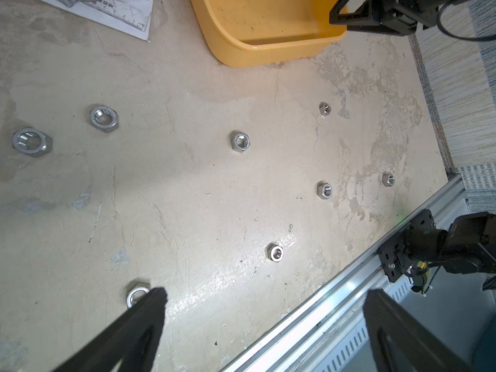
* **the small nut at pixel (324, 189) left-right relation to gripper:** Right
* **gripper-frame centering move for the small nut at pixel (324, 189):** Right by 0.095 m, down by 0.087 m
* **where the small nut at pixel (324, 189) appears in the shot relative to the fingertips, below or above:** Above
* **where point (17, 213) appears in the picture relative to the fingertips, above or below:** Above
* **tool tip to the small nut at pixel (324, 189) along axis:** 0.253 m
